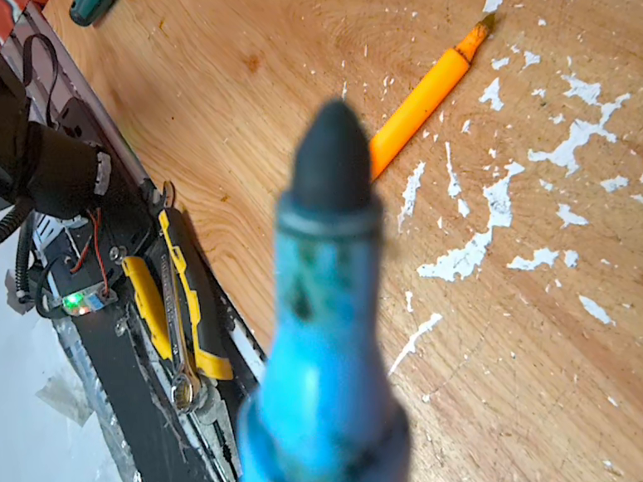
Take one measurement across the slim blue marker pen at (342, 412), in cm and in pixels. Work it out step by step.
True span ~ 1.5 cm
Endpoints: (241, 412), (406, 412)
Apparent span = 406 - 241 = 165 px
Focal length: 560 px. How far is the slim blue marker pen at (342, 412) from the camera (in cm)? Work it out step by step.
Depth = focal length * true span / apparent span = 560 * 1.5 / 165 = 5.1 cm
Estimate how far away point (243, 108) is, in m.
0.40
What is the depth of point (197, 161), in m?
0.41
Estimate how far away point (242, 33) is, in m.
0.42
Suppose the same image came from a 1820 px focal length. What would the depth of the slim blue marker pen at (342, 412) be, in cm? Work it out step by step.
Depth = focal length * true span / apparent span = 1820 * 1.5 / 165 = 16.5 cm
